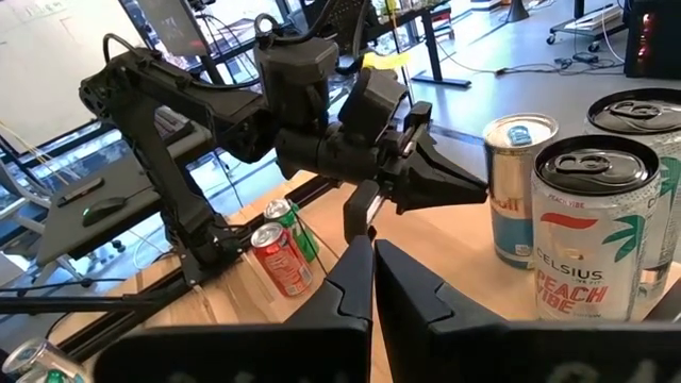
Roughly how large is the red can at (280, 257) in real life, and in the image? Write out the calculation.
True size ≈ 12.9 cm
Opposite edges: (261, 226), (302, 291)
Apparent size = √((302 − 261)² + (291 − 226)²) = 77 px
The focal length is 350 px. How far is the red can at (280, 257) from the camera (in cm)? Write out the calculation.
Depth = focal length × true size / apparent size = 350 × 12.9 / 77 = 58.6 cm
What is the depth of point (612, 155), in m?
0.180
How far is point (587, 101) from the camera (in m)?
2.257
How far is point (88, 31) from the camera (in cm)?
251.2
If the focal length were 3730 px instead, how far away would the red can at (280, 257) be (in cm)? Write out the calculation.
Depth = focal length × true size / apparent size = 3730 × 12.9 / 77 = 624.9 cm
